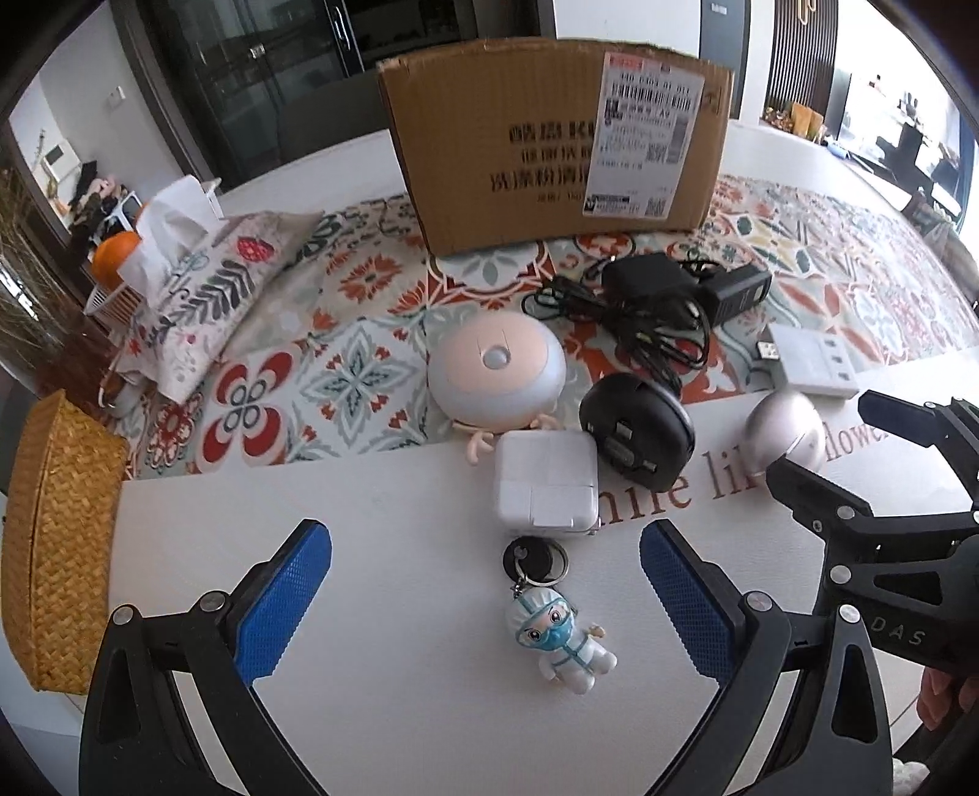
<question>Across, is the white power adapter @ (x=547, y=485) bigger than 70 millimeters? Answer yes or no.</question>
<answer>No.</answer>
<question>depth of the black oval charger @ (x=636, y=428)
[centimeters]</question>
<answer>14.0 centimeters.</answer>
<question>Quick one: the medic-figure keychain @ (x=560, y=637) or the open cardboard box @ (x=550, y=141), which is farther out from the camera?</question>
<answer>The open cardboard box.</answer>
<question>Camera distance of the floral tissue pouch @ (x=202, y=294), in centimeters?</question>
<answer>23.1 centimeters.</answer>
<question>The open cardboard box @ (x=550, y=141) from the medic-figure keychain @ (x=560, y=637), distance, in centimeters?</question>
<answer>27.1 centimeters.</answer>
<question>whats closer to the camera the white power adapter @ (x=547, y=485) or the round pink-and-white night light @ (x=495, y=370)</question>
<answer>The white power adapter.</answer>
